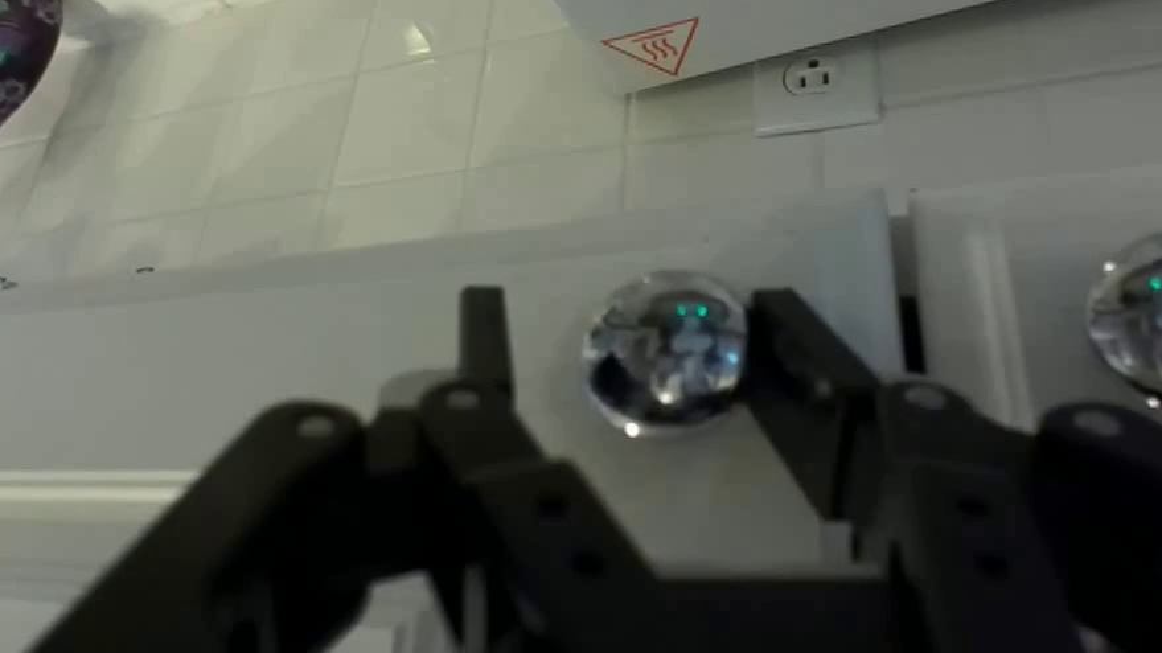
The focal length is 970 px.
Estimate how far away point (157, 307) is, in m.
0.251
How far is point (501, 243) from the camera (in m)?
0.214
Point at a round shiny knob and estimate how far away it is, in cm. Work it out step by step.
Location: (669, 335)
Opposite edges: (582, 354), (746, 354)
Apparent span = 746 − 582 = 164 px
Actual span ≈ 2.9 cm
Depth = focal length × actual span / apparent span = 970 × 2.9 / 164 = 17.2 cm
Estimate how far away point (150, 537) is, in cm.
9.8
